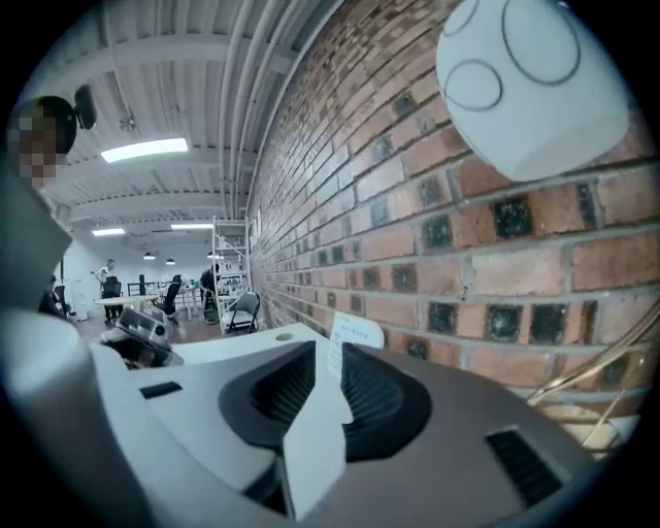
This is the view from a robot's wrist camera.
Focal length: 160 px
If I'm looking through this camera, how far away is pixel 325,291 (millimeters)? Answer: approx. 465 millimeters
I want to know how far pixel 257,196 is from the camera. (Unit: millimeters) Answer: approx. 1698 millimeters
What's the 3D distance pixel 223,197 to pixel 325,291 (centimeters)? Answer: approx. 337.4 centimeters
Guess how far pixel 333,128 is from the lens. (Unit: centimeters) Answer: approx. 36.7 centimeters
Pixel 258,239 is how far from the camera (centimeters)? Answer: approx. 160.3 centimeters
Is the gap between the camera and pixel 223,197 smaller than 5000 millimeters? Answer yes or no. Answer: yes
